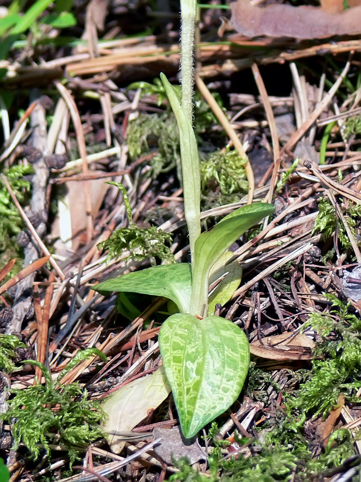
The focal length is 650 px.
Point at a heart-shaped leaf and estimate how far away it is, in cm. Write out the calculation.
Position in the image: (203, 366)
Opposite edges: (203, 319), (203, 426)
Apparent size = 426 - 319 = 107 px
True size ≈ 2.8 cm
Distance = focal length × true size / apparent size = 650 × 2.8 / 107 = 17.0 cm
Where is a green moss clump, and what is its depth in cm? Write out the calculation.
Position in the image: (139, 243)
Opposite edges: (99, 243), (170, 243)
Apparent size = 170 - 99 = 71 px
True size ≈ 2.3 cm
Distance = focal length × true size / apparent size = 650 × 2.3 / 71 = 21.1 cm
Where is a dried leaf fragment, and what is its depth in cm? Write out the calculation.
Position in the image: (133, 405)
Opposite edges: (108, 440), (163, 367)
Apparent size = √((163 - 108)² + (440 - 367)²) = 91 px
True size ≈ 2.5 cm
Distance = focal length × true size / apparent size = 650 × 2.5 / 91 = 17.9 cm
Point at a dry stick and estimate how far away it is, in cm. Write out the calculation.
Position in the image: (36, 207)
Opposite edges: (19, 330), (38, 93)
Apparent size = √((38 - 19)² + (330 - 93)²) = 238 px
True size ≈ 8.8 cm
Distance = focal length × true size / apparent size = 650 × 8.8 / 238 = 24.0 cm
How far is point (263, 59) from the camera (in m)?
0.251
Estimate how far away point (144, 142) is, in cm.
24.8
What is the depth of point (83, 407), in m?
0.180
